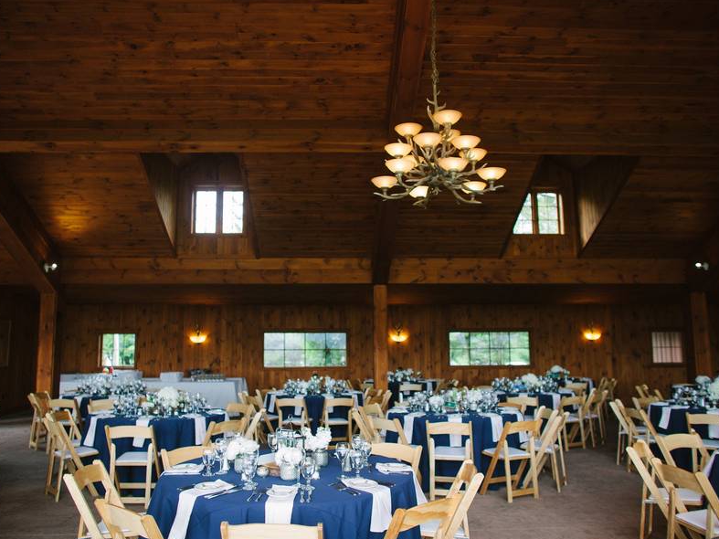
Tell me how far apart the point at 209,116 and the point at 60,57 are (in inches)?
78.9

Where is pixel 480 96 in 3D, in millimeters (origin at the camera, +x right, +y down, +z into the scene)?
(1684, -2419, 8716)

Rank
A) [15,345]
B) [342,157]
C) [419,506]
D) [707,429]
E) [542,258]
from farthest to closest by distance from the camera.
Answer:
[15,345] > [542,258] > [342,157] > [707,429] > [419,506]

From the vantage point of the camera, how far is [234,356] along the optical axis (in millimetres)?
14696

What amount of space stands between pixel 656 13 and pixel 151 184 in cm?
796

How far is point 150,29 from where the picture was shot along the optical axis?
7674mm

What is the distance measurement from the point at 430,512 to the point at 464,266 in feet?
30.7

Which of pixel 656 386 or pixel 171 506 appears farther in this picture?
pixel 656 386

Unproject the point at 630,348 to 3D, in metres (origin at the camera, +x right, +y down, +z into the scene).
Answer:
(6.63, 1.93, 15.22)

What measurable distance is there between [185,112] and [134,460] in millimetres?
4947

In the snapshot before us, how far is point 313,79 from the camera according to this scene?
841 centimetres

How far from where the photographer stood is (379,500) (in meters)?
3.58

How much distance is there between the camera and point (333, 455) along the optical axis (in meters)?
4.63

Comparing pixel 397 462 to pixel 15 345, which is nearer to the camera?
pixel 397 462

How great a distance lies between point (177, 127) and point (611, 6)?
588 centimetres

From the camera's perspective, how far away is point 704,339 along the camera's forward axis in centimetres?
1238

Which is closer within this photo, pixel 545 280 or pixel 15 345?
pixel 545 280

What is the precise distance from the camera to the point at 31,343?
15.2m

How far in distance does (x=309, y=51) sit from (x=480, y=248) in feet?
18.2

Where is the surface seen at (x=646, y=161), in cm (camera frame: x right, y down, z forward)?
(470, -177, 1025)

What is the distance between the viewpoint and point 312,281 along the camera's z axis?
1213 cm

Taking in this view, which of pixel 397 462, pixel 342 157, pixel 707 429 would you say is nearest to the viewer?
pixel 397 462

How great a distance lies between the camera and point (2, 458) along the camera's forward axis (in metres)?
8.81
